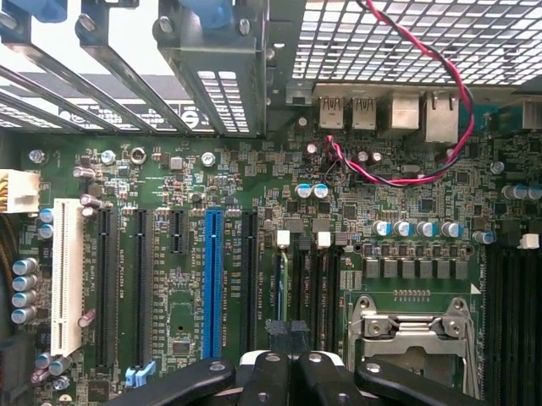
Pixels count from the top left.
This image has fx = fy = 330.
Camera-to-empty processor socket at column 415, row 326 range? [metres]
0.193 metres
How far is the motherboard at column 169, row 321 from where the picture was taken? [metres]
0.196 metres
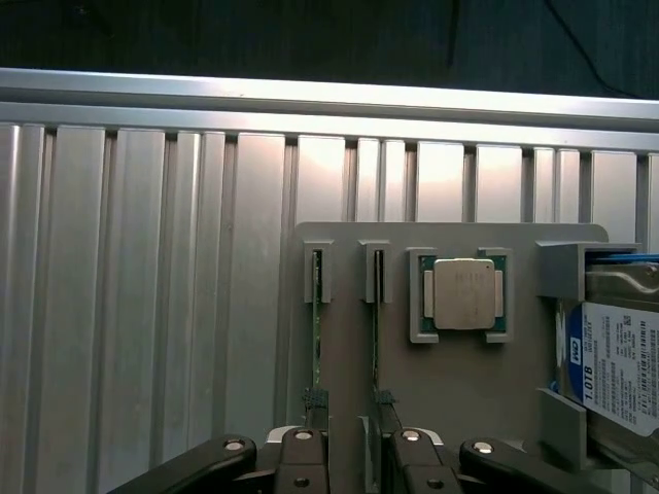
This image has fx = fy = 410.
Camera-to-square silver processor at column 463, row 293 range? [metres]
0.246 metres
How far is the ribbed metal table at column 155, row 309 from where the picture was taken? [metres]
0.261 metres
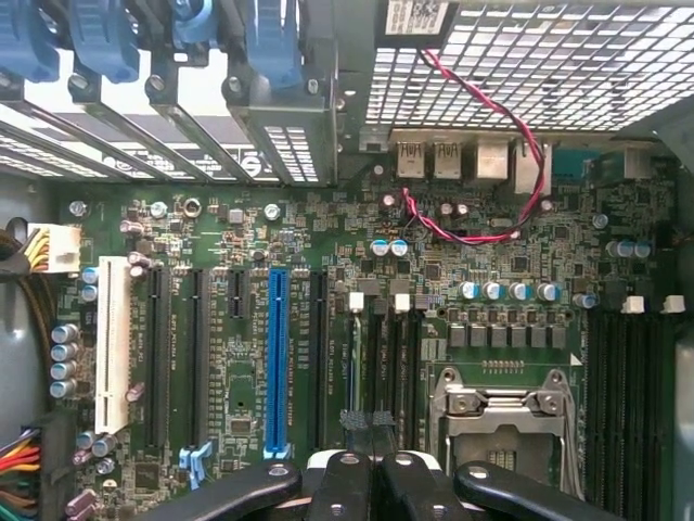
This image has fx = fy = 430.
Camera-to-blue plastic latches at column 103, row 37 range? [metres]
0.099 metres
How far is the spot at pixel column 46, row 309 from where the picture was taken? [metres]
0.215 metres
